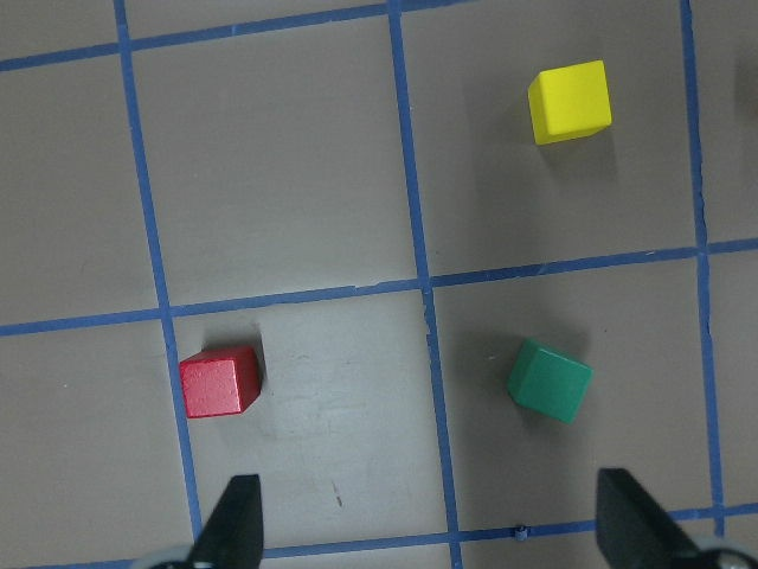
Q1. If the red block at x=219, y=378 is dragged toward the green cube at x=548, y=382, which side of the red block at x=219, y=378 trails, left or right?
A1. Left.

Q2. Suppose you trimmed away the left half of the picture. Would most of the yellow cube at x=570, y=103 remain?
A2. Yes.

Q3. In a y-up frame laid over the photo, is the y component of the offset vector from the yellow cube at x=570, y=103 toward the red block at x=219, y=378 negative or positive?
A3. Negative.

Q4. Turned upside down, would this picture show the yellow cube at x=570, y=103 on the gripper's left?
A4. Yes.

